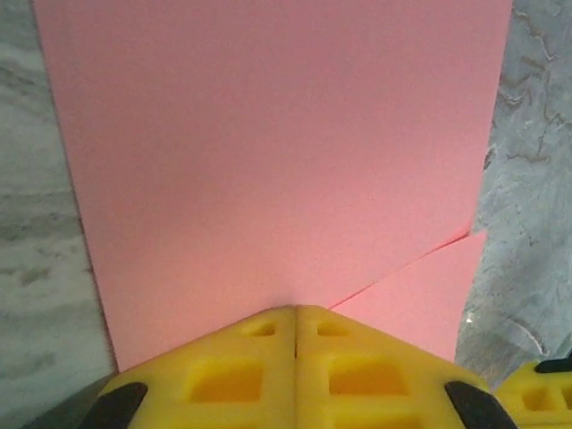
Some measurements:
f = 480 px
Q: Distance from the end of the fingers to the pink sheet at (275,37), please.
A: That's about 57 millimeters.
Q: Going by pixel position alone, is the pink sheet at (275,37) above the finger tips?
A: Yes.
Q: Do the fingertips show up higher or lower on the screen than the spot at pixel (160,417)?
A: The fingertips are higher in the image.
